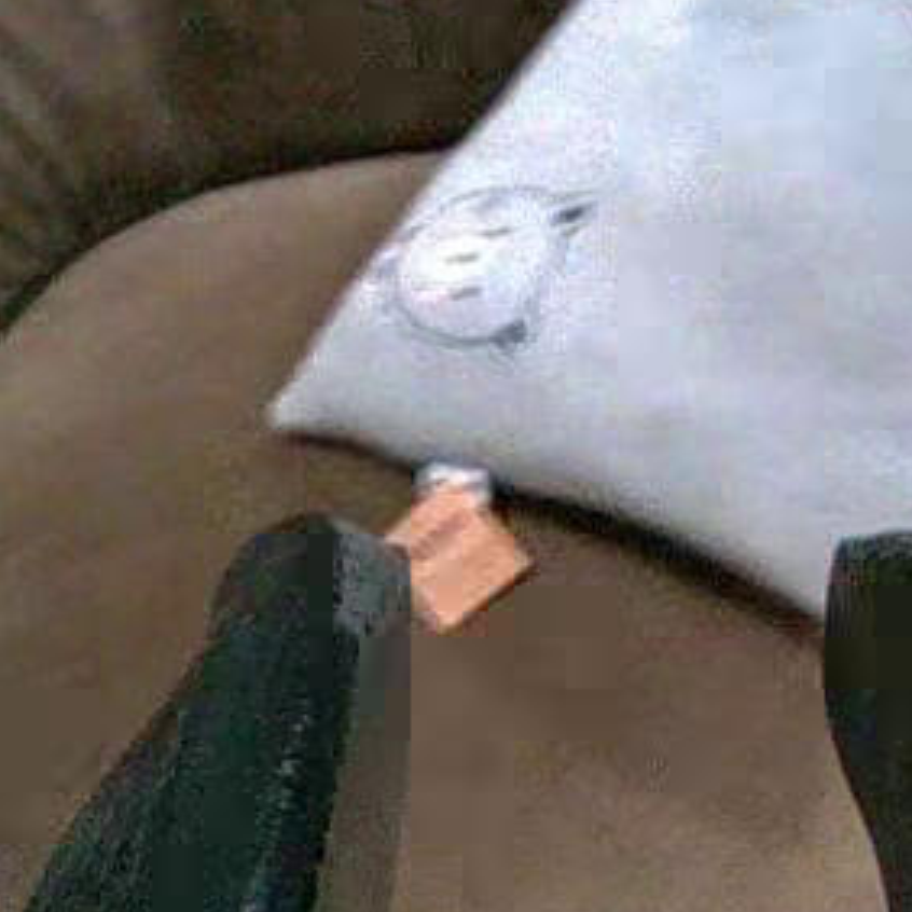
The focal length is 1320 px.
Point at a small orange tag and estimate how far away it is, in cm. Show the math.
Position in the image: (457, 548)
Edge pixels: (415, 507), (487, 602)
Apparent size = √((487 - 415)² + (602 - 507)²) = 119 px
True size ≈ 4.7 cm
Distance from the camera = focal length × true size / apparent size = 1320 × 4.7 / 119 = 52.1 cm
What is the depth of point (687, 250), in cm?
48.1
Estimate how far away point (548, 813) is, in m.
0.48
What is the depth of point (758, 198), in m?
0.48
